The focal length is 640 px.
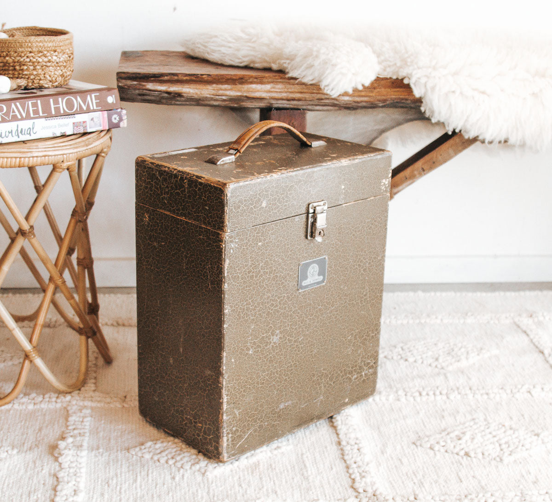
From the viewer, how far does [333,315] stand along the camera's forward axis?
3.45ft

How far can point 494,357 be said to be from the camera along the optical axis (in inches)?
53.7

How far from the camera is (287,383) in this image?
1023 mm

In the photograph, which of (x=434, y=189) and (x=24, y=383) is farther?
(x=434, y=189)

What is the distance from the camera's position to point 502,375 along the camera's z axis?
1297 millimetres

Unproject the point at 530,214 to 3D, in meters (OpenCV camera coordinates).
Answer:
(0.69, -0.10, 1.74)

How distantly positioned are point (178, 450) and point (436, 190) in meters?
1.00

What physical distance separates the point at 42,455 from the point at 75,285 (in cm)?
34

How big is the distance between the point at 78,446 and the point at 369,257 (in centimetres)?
56

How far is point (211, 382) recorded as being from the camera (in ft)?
3.14

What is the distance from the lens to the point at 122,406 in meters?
1.14

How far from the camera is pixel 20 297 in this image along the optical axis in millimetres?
1547

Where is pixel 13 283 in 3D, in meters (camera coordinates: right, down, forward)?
(-0.66, 0.08, 1.61)

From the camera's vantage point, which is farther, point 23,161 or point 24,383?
point 24,383

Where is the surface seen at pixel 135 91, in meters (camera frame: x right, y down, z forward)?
(-0.26, -0.29, 1.18)

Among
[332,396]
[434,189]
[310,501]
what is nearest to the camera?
[310,501]

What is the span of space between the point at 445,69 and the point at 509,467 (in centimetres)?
70

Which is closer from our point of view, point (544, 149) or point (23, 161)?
point (23, 161)

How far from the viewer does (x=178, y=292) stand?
0.96 m

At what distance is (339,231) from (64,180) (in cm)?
82

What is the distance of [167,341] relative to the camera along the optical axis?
1006 mm

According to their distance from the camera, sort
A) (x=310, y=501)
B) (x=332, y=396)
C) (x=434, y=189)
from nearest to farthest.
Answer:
(x=310, y=501) → (x=332, y=396) → (x=434, y=189)

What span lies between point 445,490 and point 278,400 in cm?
28
